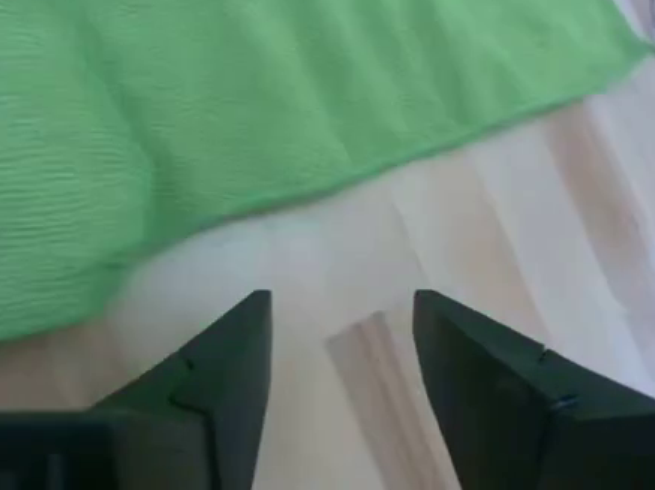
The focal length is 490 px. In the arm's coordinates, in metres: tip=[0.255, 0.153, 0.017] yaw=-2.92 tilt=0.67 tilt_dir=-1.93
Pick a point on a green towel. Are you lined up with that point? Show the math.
Green towel: pixel (83, 101)
Where the gripper would land, going straight down: (283, 308)
Offset right in the picture ≈ -0.058 m
Offset up in the picture ≈ 0.055 m
Picture right, in the arm's axes = (cos(yaw), sin(yaw)) = (cos(-2.92), sin(-2.92)) = (-0.976, -0.220)
Picture up, in the arm's axes = (-sin(yaw), cos(yaw)) = (0.220, -0.976)
Move = offset right × picture right + offset up × picture up = -0.058 × (-0.976, -0.220) + 0.055 × (0.220, -0.976) = (0.069, -0.041) m
Target = tip + move = (0.255, 0.153) + (0.069, -0.041) = (0.324, 0.112) m
Length of the move = √(0.069² + (-0.041)²) = 0.080 m
Lined up (within 0.02 m)? 0.080 ≥ 0.02, so no
